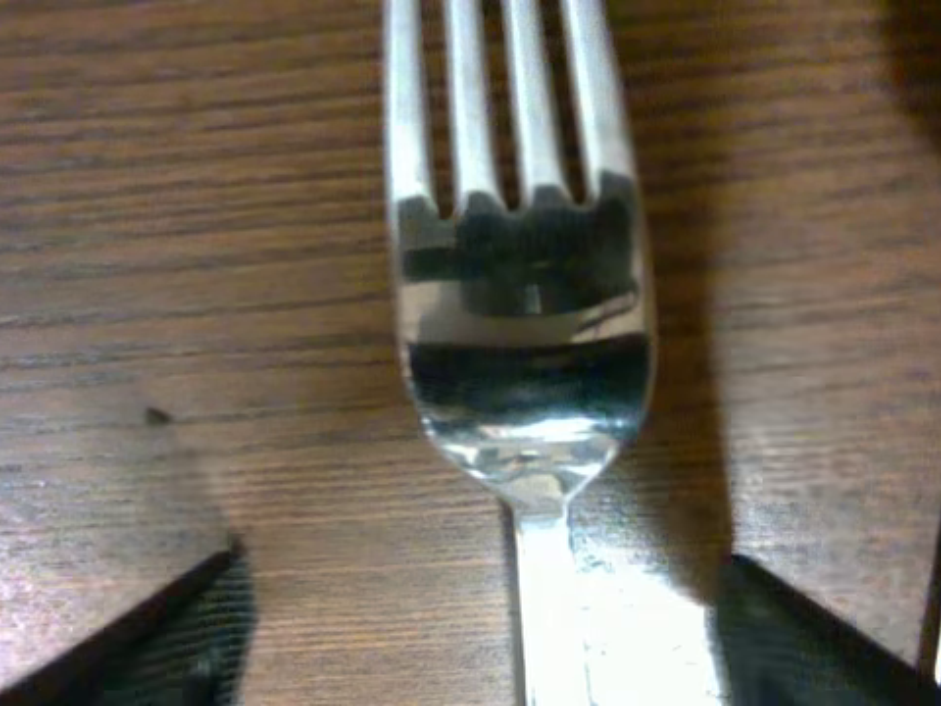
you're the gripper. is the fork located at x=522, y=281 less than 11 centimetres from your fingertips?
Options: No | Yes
Yes
